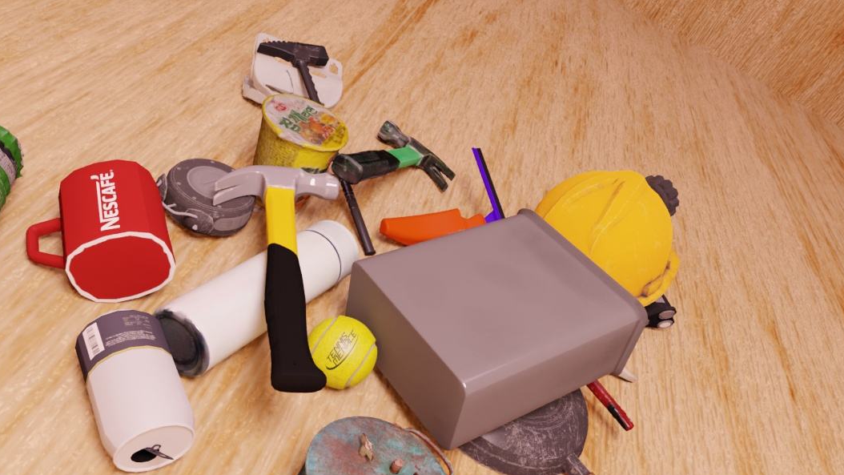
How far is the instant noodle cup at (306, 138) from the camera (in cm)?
82.2
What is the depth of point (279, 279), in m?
0.64
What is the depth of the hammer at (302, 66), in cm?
90.2
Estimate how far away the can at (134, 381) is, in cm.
54.9
